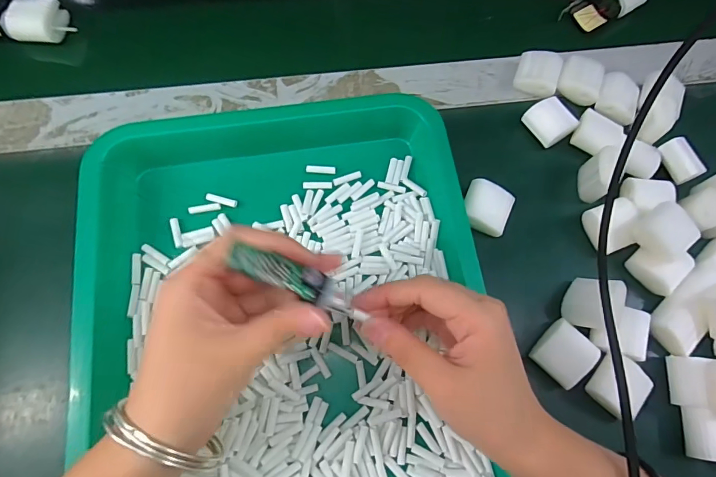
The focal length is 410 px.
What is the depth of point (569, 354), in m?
0.28
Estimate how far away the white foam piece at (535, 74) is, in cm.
36.6
